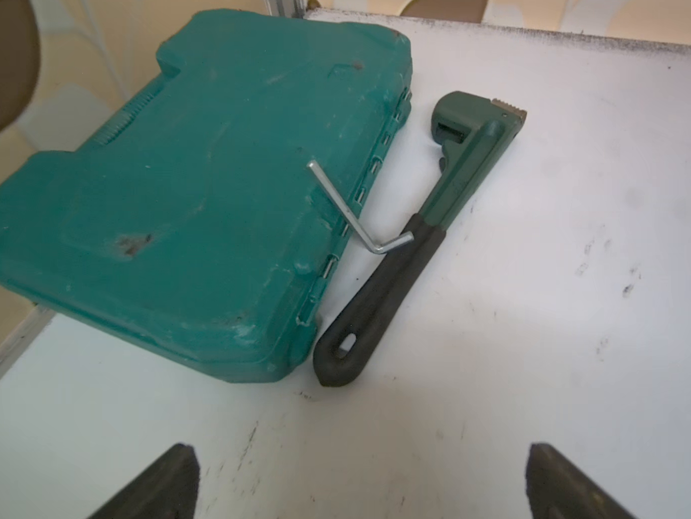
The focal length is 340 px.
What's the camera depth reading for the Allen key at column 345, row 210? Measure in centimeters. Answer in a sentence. The Allen key at column 345, row 210 lies at roughly 17.4 cm from the camera.
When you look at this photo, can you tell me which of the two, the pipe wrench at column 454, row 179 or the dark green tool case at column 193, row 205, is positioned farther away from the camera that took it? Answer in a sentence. Between the dark green tool case at column 193, row 205 and the pipe wrench at column 454, row 179, the one that lies farther from the camera is the pipe wrench.
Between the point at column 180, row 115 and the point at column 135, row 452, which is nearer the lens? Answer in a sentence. Comparing the point at column 135, row 452 with the point at column 180, row 115, the nearer to the camera is the point at column 135, row 452.
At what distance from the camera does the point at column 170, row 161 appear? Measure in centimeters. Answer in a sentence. The point at column 170, row 161 is at a depth of 18.8 cm.
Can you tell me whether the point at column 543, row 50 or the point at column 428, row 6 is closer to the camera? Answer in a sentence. Checking the point at column 543, row 50 against the point at column 428, row 6, the one with less depth is the point at column 543, row 50.
